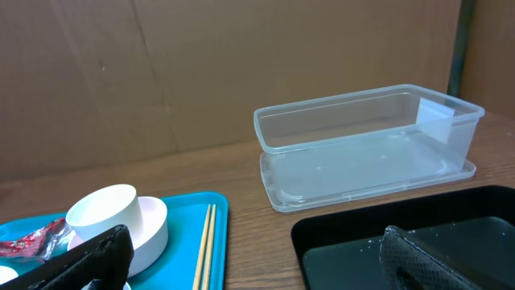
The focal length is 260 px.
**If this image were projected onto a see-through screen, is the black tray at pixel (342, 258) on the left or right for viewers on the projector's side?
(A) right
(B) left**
A

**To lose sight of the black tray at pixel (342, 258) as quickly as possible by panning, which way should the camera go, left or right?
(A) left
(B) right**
A

